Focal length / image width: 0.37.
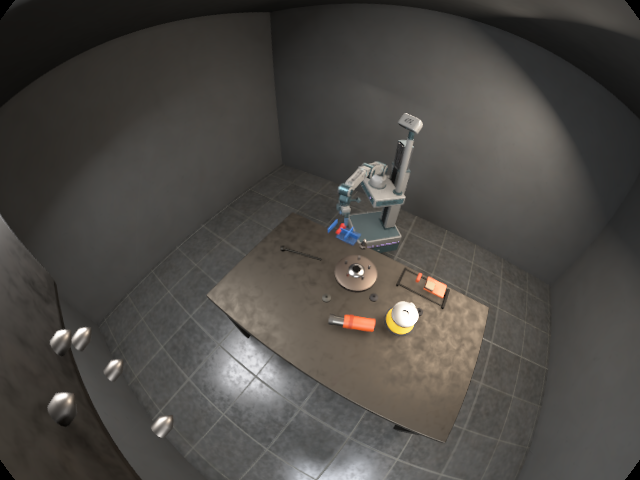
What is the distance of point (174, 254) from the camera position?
2.490 m

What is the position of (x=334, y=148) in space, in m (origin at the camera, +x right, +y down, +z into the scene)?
(0.195, -1.228, 2.975)

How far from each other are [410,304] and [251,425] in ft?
4.983

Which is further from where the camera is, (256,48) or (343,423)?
(256,48)

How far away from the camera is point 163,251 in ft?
7.968

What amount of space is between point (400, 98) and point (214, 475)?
12.656ft

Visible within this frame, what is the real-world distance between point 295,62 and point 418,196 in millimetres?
2311

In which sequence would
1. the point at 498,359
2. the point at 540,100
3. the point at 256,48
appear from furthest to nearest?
the point at 256,48 > the point at 498,359 > the point at 540,100

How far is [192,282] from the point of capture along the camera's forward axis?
224.3 centimetres

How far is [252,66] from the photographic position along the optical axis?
2.272m

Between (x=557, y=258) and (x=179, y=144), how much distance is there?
465.5 centimetres

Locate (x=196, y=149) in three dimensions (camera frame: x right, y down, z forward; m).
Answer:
(-1.405, -1.030, 2.272)

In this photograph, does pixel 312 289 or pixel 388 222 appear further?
pixel 388 222

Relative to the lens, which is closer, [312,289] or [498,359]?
[312,289]

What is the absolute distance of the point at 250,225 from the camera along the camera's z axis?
2.801 meters

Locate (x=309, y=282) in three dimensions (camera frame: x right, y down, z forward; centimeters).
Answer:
(-6.3, 25.4, 138.3)

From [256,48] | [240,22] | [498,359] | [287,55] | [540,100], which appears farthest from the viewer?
[287,55]

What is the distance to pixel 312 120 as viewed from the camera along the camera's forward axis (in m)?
2.850

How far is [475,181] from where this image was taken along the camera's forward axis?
212.0 centimetres

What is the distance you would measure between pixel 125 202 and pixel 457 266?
12.006 ft

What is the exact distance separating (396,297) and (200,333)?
1.757 m

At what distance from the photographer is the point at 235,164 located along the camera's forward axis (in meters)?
2.899

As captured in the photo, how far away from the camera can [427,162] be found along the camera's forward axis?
7.715ft
